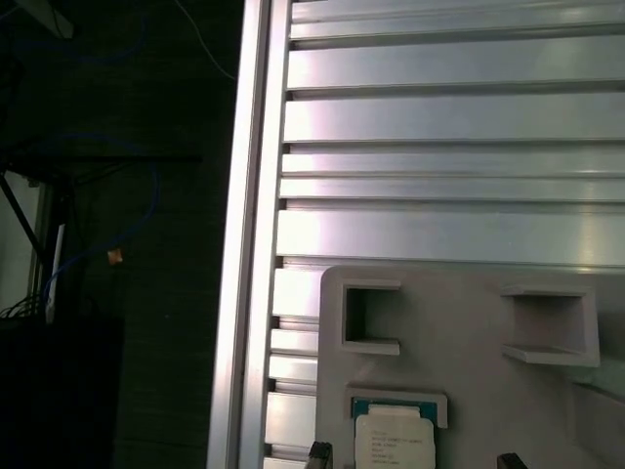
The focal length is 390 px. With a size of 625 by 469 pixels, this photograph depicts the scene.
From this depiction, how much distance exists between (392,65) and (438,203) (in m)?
0.096

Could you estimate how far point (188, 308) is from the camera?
1026mm

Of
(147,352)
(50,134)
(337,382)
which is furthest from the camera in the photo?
(50,134)

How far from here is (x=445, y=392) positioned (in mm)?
232

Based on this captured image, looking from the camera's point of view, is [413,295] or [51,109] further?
[51,109]

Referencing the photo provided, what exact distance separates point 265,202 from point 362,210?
6.4cm

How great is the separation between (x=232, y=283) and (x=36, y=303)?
101.6 centimetres

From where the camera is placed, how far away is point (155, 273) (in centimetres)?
104.7

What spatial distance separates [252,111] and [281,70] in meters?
0.035

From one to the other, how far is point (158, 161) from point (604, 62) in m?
1.044

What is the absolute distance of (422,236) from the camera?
245 mm

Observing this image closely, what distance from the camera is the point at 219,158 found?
1067 millimetres

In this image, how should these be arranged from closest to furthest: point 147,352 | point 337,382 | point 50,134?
point 337,382
point 147,352
point 50,134

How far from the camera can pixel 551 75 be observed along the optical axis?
0.246 metres

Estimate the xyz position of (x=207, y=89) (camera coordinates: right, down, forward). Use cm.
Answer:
(-30.1, -42.9, 110.3)

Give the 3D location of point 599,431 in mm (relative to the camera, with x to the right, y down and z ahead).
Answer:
(165, 111, 221)

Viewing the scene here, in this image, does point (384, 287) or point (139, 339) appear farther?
point (139, 339)

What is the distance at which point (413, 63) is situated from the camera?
0.829 feet

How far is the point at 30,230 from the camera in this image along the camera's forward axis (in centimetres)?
97.7

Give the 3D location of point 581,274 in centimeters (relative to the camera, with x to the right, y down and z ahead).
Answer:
(15.7, 2.0, 22.3)

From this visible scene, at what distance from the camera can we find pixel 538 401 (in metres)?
0.228

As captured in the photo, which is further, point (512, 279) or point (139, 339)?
point (139, 339)

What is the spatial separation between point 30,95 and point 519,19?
4.453 ft
